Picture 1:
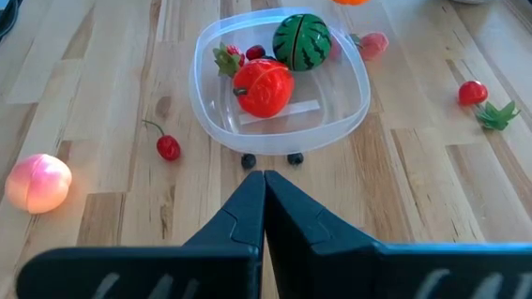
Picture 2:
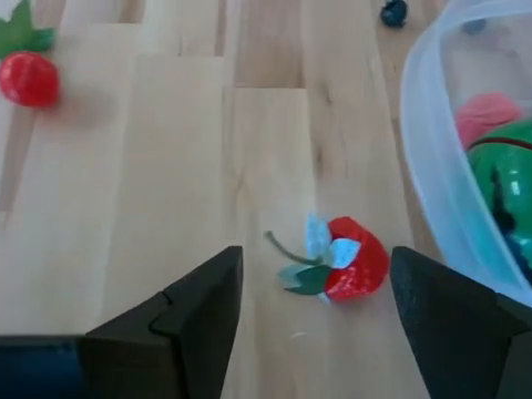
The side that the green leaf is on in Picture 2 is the left.
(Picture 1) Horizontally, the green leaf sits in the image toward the right.
